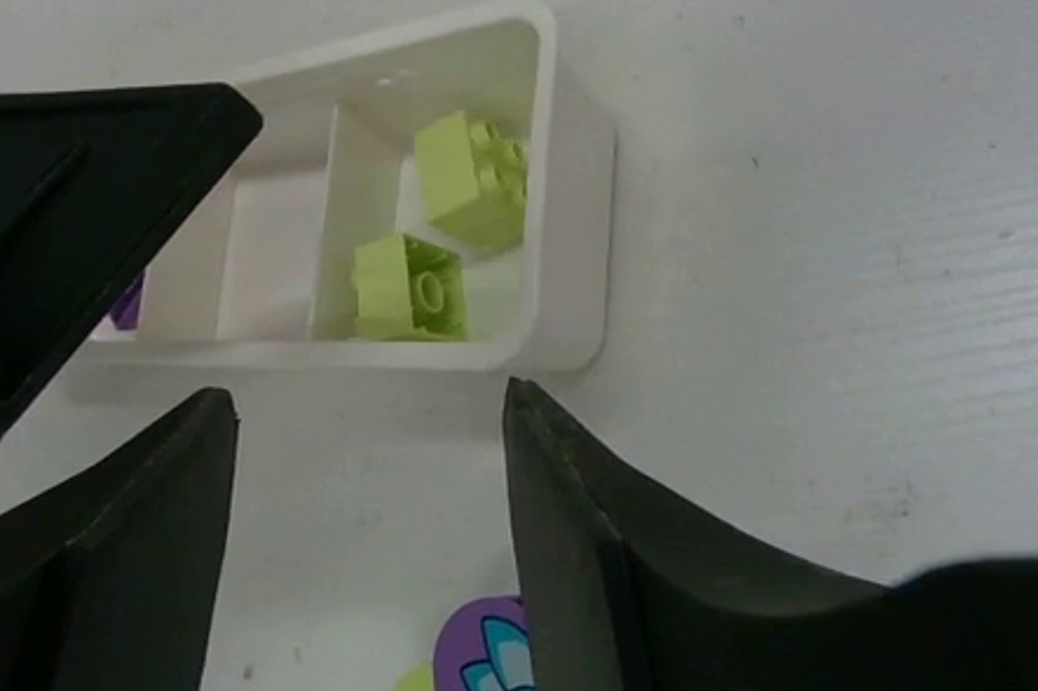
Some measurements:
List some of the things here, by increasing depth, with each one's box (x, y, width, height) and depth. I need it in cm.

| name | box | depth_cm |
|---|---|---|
| light green toy block | [415, 112, 112, 136] | 26.7 |
| light green toy block | [351, 234, 115, 106] | 27.7 |
| white plastic bin | [91, 0, 523, 370] | 36.2 |

